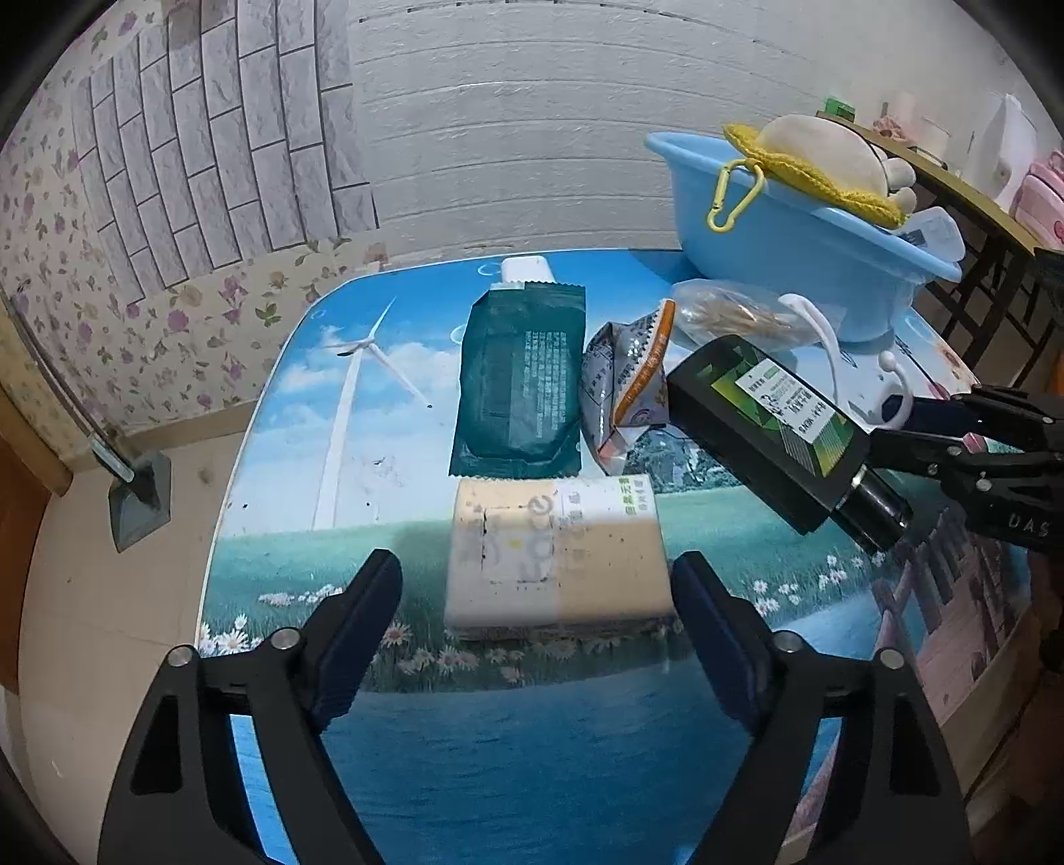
### Tearing strips off a print of this image starting at its top, which of the green packet near (519, 386) or the beige tissue pack is torn away first?
1. the green packet
2. the beige tissue pack
1.

### If rows were numbered upward starting from the bottom edge, which of the green packet near (519, 386) or the beige tissue pack would be in a higher-numbered row?
1. the green packet
2. the beige tissue pack
1.

